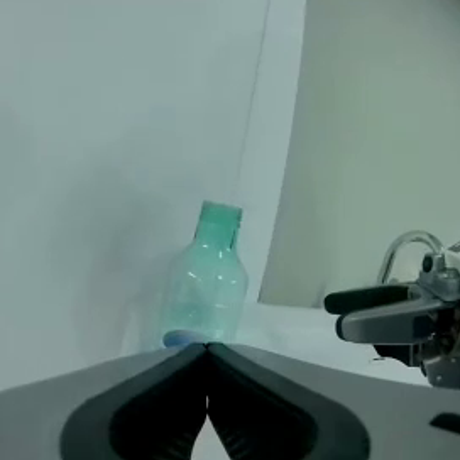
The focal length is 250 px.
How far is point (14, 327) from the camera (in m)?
0.47
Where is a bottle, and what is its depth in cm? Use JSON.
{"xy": [208, 281], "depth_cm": 35.8}
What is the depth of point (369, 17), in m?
0.68
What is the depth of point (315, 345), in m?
0.46
